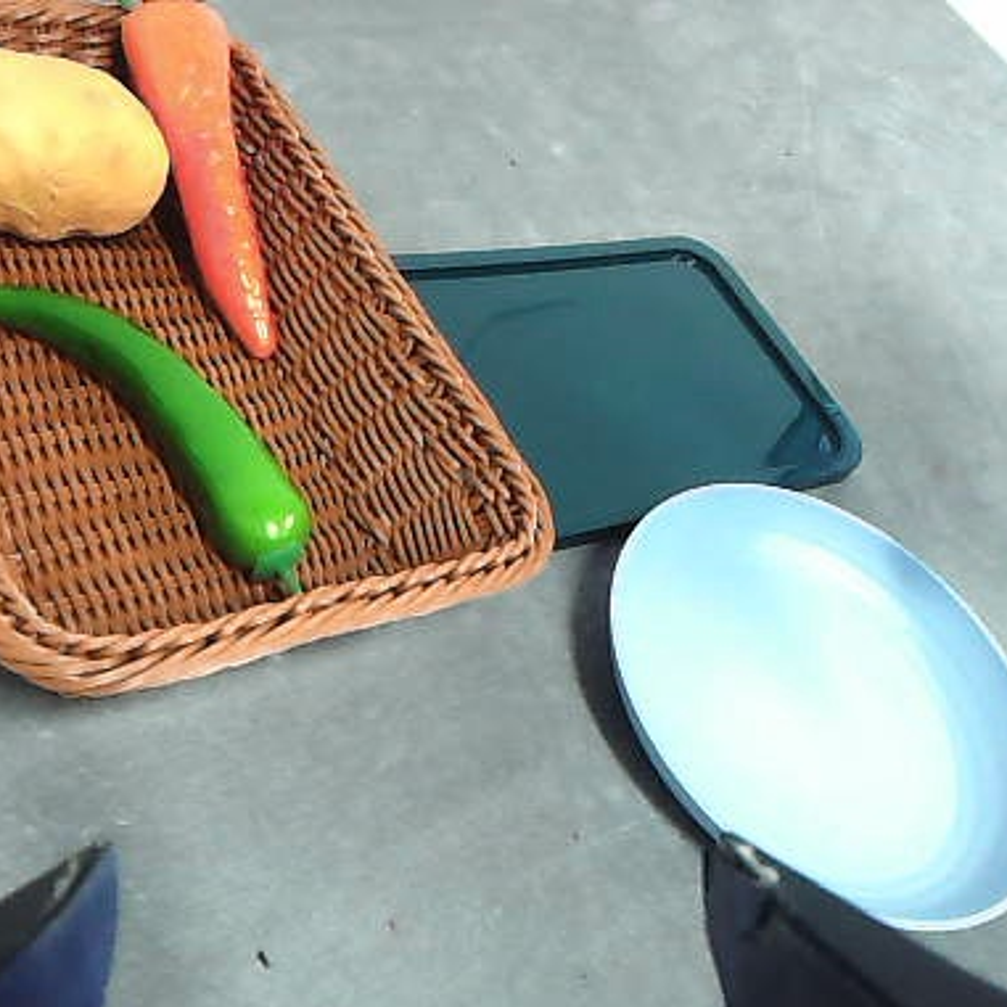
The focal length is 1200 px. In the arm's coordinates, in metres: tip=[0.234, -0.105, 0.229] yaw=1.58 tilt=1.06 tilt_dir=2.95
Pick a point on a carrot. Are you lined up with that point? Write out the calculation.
Carrot: at (207, 165)
Going straight down, the gripper lands: below the image
Offset right in the image ≈ -0.033 m
Offset up in the image ≈ 0.360 m
Image right, in the arm's axes = (cos(yaw), sin(yaw)) = (cos(1.58), sin(1.58)) = (-0.009, 1.000)
Image up, in the arm's axes = (-sin(yaw), cos(yaw)) = (-1.000, -0.009)
Move = offset right × image right + offset up × image up = -0.033 × (-0.009, 1.000) + 0.360 × (-1.000, -0.009) = (-0.360, -0.036) m
New position = tip + move = (0.234, -0.105) + (-0.360, -0.036) = (-0.126, -0.141) m
Length of the move = √((-0.360)² + (-0.036)²) = 0.362 m
Lined up (within 0.02 m)? 0.362 ≥ 0.02, so no
